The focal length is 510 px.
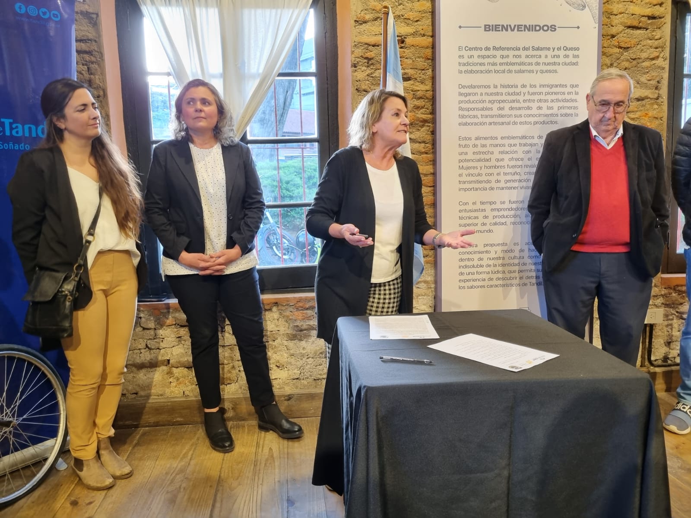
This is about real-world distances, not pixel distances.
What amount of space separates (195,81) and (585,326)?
7.09 ft

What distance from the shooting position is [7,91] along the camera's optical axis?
205 centimetres

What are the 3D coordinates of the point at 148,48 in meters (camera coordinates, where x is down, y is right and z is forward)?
(-1.13, -1.06, 2.75)

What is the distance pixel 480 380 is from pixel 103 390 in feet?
5.58

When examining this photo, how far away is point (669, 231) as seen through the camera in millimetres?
3027

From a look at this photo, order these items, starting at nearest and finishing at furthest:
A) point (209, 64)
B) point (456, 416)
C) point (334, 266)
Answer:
point (456, 416) → point (334, 266) → point (209, 64)

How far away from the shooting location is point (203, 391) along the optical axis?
2.47 m

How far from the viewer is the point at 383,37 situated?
256 centimetres

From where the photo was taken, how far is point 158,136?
283 centimetres

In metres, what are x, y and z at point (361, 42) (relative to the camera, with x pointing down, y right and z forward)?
(-1.13, 0.08, 2.67)

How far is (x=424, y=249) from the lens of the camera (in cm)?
284

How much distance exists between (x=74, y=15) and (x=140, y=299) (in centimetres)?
143

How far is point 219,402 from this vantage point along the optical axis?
253 cm

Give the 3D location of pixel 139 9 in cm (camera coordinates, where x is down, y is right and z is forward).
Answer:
(-132, -109, 271)

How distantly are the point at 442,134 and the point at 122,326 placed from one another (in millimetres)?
1812

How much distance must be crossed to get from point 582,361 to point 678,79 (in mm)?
2609

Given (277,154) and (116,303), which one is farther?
(277,154)

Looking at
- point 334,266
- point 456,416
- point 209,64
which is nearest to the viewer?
point 456,416

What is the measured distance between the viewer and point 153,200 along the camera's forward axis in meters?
2.30

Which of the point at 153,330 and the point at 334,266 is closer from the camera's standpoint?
the point at 334,266

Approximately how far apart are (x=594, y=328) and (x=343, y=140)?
1.85 metres

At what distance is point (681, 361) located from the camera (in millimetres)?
2705

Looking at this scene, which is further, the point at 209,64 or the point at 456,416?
the point at 209,64
